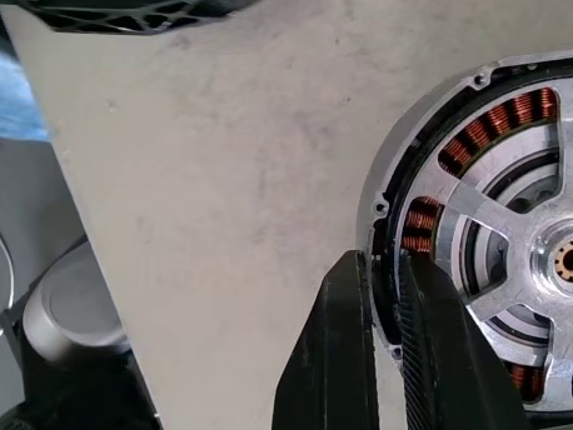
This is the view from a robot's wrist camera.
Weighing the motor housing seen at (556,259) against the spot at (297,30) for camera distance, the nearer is the motor housing seen at (556,259).
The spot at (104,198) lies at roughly 0.22 m from the camera.
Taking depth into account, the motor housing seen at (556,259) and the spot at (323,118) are 0.11 m apart.
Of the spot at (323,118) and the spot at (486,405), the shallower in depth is the spot at (486,405).
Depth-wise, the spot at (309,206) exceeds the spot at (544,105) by 0.10 m.
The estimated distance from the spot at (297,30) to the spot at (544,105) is 0.12 m.
